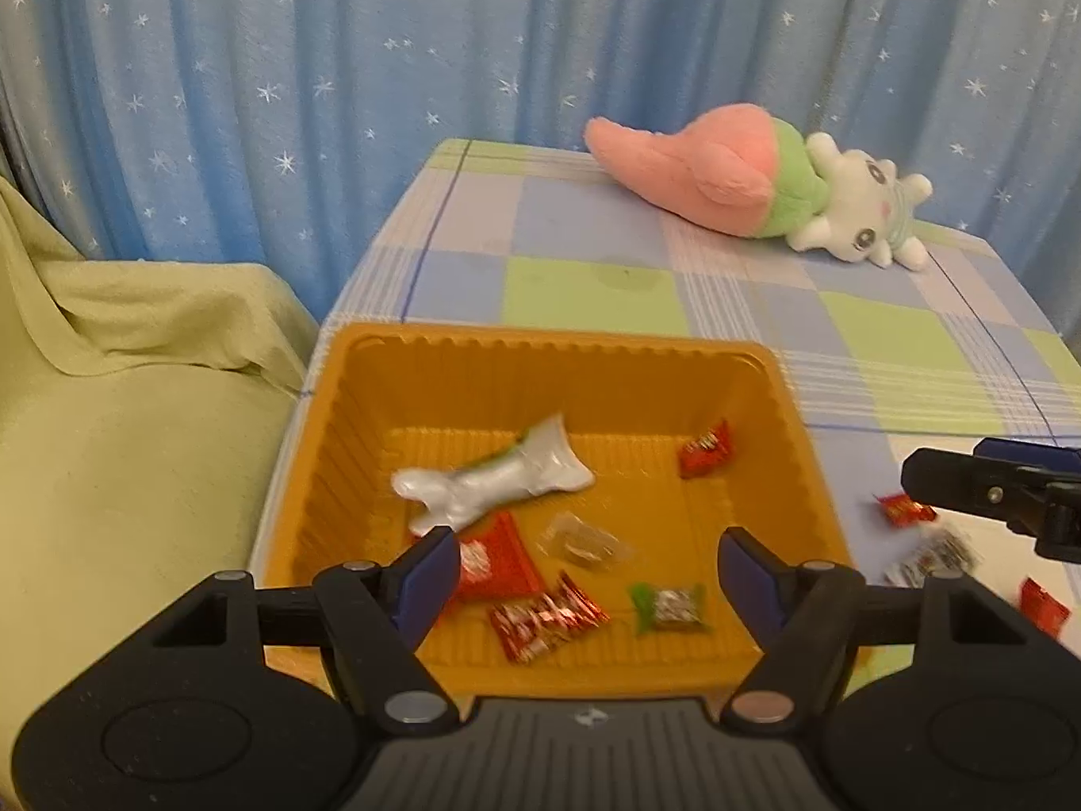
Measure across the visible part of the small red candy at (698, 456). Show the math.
Real size ~ 3.9 cm
Edge pixels: (679, 469), (731, 437)
Apparent size = sqrt((731 - 679)**2 + (469 - 437)**2) = 61 px
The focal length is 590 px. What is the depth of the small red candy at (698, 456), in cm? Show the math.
Distance = focal length * real size / apparent size = 590 * 3.9 / 61 = 37.7 cm
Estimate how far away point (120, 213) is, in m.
0.768
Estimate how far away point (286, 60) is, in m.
0.623
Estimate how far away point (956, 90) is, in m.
0.647
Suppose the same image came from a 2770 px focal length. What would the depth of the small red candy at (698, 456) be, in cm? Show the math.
Distance = focal length * real size / apparent size = 2770 * 3.9 / 61 = 177.1 cm
